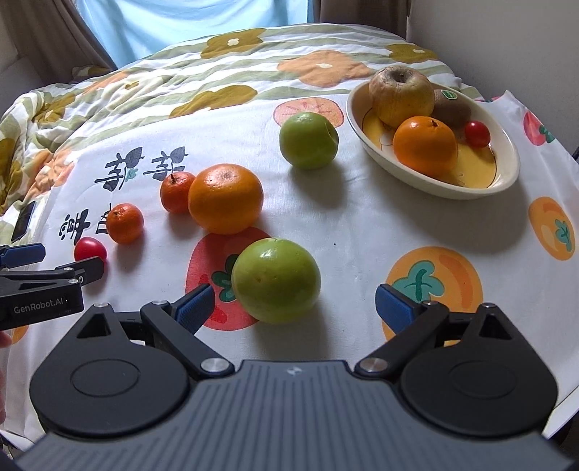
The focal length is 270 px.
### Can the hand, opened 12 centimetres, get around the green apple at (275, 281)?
Yes.

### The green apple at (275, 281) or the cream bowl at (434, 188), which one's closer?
The green apple.

